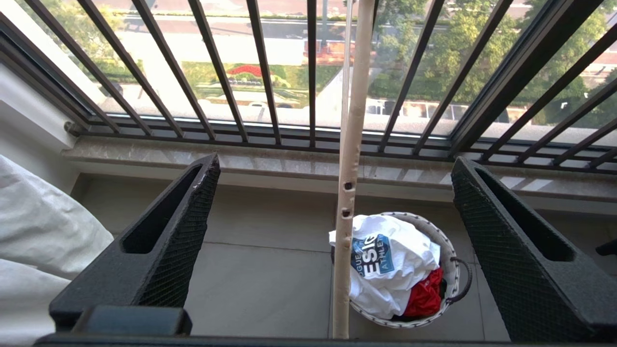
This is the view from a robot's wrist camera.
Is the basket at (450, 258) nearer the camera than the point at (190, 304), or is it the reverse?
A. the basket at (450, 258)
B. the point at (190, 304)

A

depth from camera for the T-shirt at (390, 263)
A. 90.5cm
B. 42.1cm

A

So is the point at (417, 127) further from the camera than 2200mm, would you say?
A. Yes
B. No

B

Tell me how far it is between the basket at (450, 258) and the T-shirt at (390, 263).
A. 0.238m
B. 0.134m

A

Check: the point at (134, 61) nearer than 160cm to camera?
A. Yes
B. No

A

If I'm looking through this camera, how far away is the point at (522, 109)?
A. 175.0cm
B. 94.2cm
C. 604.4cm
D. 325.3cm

B

